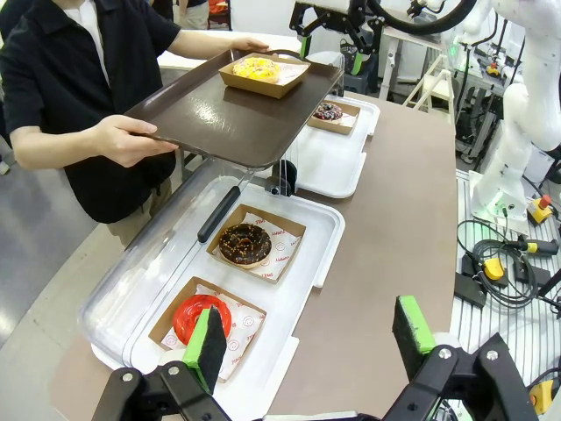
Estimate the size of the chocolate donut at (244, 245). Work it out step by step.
Actual size ≈ 9.1 cm
Edge pixels: (223, 233), (267, 255)
Size in the image = √((267 - 223)² + (255 - 233)²) = 49 px
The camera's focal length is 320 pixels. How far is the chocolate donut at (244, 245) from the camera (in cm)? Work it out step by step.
Distance from the camera = focal length · actual size / size in the image = 320 · 9.1 / 49 = 59.4 cm
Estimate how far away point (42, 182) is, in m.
1.960
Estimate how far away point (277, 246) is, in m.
0.581
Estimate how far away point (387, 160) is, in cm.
78.9
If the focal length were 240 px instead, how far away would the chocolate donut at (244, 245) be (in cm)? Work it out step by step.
Distance from the camera = focal length · actual size / size in the image = 240 · 9.1 / 49 = 44.6 cm
